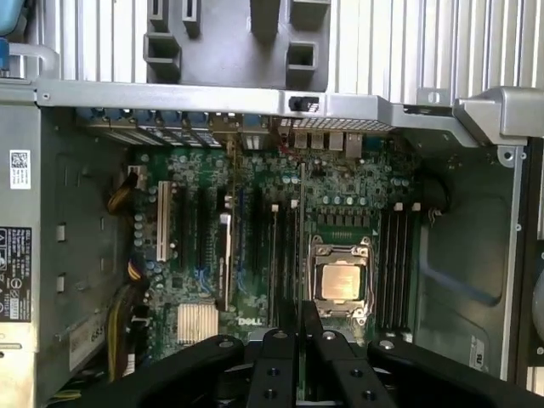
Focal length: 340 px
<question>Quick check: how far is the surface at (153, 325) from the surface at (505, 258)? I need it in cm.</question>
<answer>34.4</answer>
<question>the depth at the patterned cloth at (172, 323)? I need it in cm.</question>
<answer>not in frame</answer>
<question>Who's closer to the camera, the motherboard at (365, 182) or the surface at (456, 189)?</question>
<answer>surface at (456, 189)</answer>
